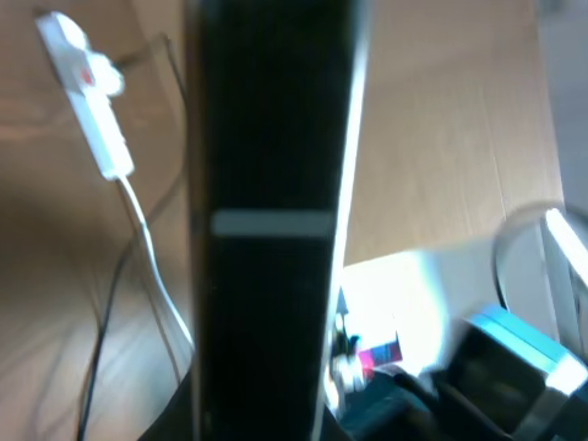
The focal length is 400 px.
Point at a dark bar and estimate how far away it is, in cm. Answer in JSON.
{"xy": [275, 50], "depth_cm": 4.2}
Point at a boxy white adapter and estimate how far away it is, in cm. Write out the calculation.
Position in the image: (92, 80)
Opposite edges: (71, 102), (123, 78)
Apparent span = √((123 − 71)² + (102 − 78)²) = 57 px
Real span ≈ 7.4 cm
Distance = focal length × real span ÷ apparent span = 400 × 7.4 ÷ 57 = 51.9 cm
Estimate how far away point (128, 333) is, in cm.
48.3
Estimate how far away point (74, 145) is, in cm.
49.0
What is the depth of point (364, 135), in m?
0.89
